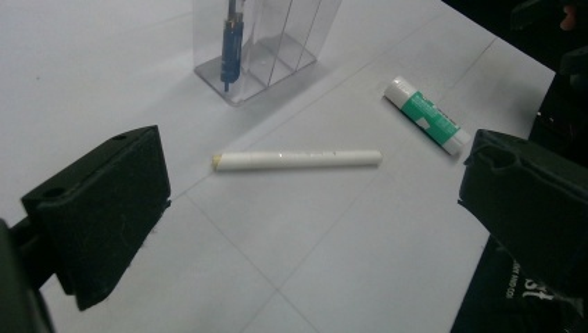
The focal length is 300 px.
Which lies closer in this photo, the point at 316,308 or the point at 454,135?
the point at 316,308

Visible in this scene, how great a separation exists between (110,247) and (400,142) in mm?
279

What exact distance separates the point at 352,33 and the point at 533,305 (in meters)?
0.335

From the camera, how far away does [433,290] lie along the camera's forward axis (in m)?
0.223

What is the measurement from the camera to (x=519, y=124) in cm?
38.0

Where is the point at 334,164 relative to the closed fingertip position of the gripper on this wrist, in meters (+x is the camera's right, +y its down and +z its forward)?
(0.030, 0.003, 0.149)

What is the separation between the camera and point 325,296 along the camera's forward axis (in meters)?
0.199

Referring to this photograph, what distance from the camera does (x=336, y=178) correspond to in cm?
25.5

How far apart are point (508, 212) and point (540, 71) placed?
56.6 centimetres

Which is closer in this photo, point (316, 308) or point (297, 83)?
point (316, 308)

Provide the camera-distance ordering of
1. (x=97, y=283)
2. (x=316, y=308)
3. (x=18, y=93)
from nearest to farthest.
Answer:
(x=97, y=283), (x=316, y=308), (x=18, y=93)

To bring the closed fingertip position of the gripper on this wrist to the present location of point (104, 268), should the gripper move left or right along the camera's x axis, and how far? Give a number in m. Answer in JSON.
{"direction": "left", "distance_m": 0.045}

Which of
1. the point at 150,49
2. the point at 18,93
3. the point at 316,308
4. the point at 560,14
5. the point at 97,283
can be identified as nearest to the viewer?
the point at 97,283

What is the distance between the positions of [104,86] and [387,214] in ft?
0.829

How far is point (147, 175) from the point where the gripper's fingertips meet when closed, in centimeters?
5.2

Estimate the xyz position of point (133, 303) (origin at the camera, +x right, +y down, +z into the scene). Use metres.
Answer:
(-0.091, 0.077, 0.169)

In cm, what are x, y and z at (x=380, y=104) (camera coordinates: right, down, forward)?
(9.2, -6.6, 32.2)

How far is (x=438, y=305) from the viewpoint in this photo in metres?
0.218

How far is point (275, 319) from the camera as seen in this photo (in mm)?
184

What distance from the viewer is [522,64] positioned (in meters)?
0.478

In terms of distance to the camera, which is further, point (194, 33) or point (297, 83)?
point (297, 83)

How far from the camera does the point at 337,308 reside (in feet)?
0.647

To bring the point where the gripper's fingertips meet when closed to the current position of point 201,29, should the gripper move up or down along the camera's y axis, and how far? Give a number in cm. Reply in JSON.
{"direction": "up", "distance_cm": 10.3}

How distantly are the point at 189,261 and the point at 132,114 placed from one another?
0.413ft

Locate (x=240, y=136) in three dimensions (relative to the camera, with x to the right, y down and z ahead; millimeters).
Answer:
(-45, -25, 251)

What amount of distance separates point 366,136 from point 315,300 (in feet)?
0.525

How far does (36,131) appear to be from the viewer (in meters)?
0.208
